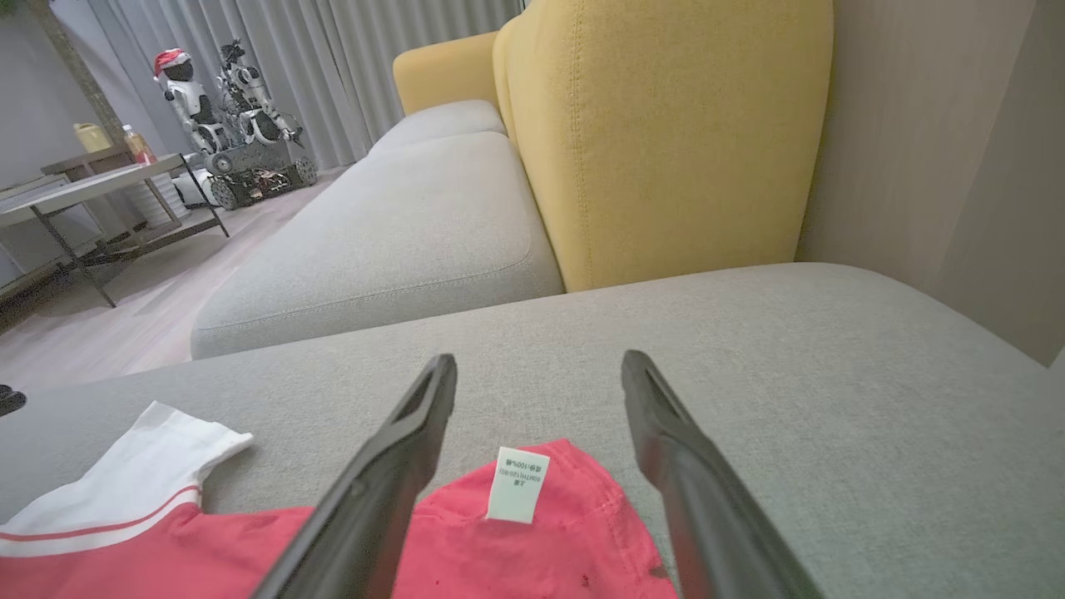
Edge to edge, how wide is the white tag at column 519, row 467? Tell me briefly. 2 cm or so.
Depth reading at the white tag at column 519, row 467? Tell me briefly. It's roughly 19 cm from the lens.
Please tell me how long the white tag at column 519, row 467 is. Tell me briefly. I'd say 3 cm.
